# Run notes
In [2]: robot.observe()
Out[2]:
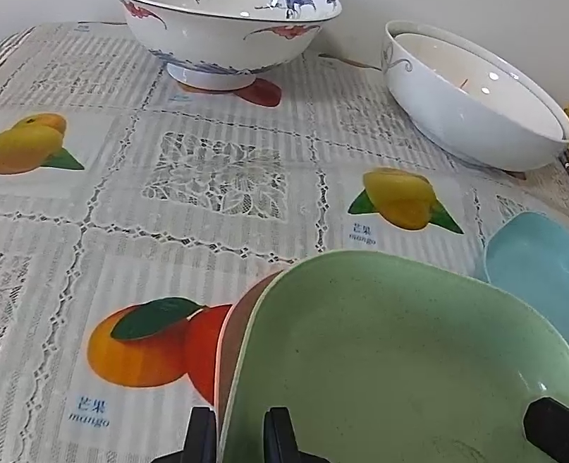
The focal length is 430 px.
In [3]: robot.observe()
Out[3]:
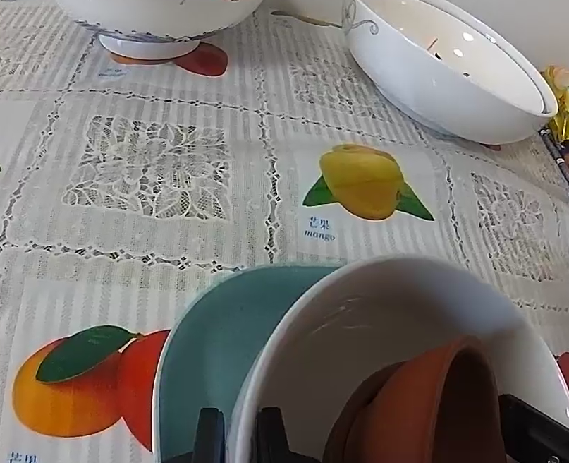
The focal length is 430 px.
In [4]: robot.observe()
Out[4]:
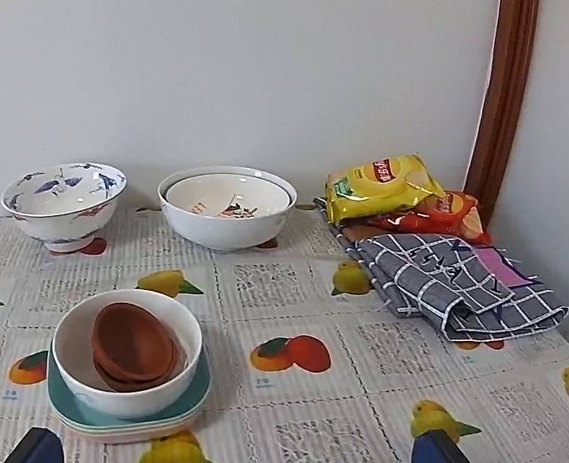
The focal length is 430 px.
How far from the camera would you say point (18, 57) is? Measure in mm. Maybe 533 mm.
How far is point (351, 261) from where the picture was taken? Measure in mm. I'd estimate 616 mm.
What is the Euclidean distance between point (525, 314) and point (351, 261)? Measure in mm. About 260 mm apart.
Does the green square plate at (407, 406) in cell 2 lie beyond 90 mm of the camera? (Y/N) Y
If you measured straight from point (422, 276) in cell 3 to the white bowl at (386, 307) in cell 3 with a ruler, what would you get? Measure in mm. Around 15 mm.
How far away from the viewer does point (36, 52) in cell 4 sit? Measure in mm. 541 mm.
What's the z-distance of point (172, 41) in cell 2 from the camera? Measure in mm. Approximately 268 mm.
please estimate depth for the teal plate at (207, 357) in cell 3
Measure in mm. Looks like 127 mm.
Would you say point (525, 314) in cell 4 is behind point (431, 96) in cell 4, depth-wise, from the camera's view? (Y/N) N
